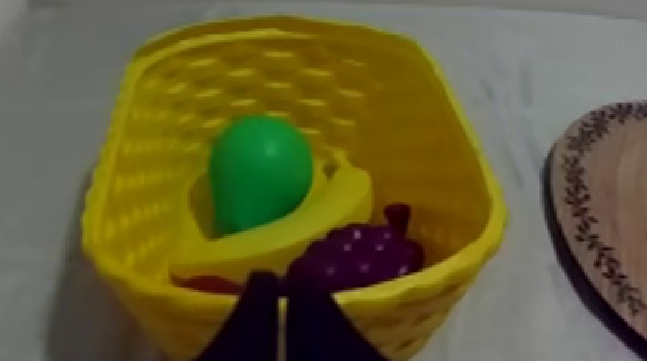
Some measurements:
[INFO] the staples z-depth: Not in the image.
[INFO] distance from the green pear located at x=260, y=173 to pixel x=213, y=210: 42 millimeters.
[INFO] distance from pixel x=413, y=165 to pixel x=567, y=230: 130 millimeters.
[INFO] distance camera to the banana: 354 millimeters.
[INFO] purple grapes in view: Yes.
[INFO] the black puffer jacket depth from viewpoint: Can't see any black puffer jacket.
